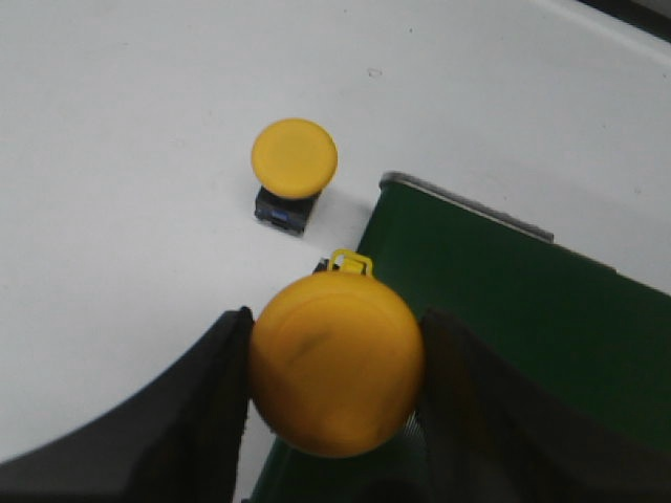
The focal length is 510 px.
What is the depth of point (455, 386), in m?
0.099
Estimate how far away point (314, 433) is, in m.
0.112
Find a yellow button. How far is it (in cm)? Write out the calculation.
Pixel: (295, 154)
Endpoints: (252, 158), (337, 158)
Size in pixels = 337 - 252 = 85 px
True size ≈ 3.8 cm
Depth = focal length * true size / size in pixels = 510 * 3.8 / 85 = 22.8 cm
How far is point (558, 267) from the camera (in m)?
0.234
